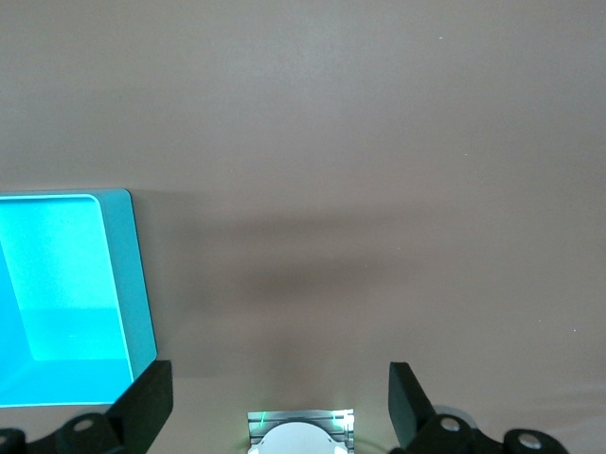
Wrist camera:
From where this photo was taken, how far away is the spot at pixel (18, 52)?
a. 18.9cm
b. 11.6cm
c. 30.9cm
d. 50.4cm
=> d
Quick one: depth of the spot at pixel (92, 169)?
a. 36.2cm
b. 54.7cm
=> b
Measured from the camera, is the spot at pixel (345, 337) farther than the spot at pixel (437, 428)?
a. Yes
b. No
=> a
closer to camera: the spot at pixel (448, 160) or the spot at pixel (485, 372)?
a. the spot at pixel (448, 160)
b. the spot at pixel (485, 372)
=> a
From where this photo was taken, how far away is the spot at pixel (279, 131)?
a. 26.9cm
b. 7.0cm
c. 13.7cm
d. 52.8cm
=> d
how far away is the spot at pixel (279, 131) from the spot at pixel (18, 52)
a. 37.5cm
b. 19.9cm
=> a
